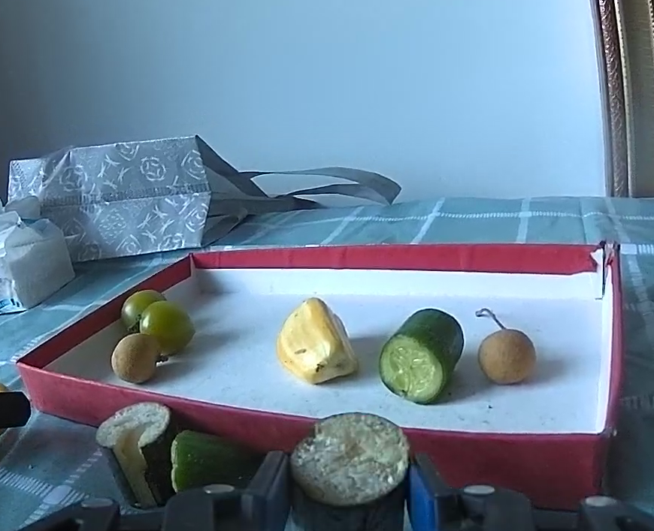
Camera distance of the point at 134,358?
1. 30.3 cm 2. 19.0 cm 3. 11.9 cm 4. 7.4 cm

1.

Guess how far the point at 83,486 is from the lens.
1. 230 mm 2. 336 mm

1.

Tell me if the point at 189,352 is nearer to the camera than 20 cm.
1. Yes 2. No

2.

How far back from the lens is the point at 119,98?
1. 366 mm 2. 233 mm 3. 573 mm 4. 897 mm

4.

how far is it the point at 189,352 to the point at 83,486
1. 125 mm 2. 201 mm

1.

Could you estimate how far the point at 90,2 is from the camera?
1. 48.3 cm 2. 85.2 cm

2.

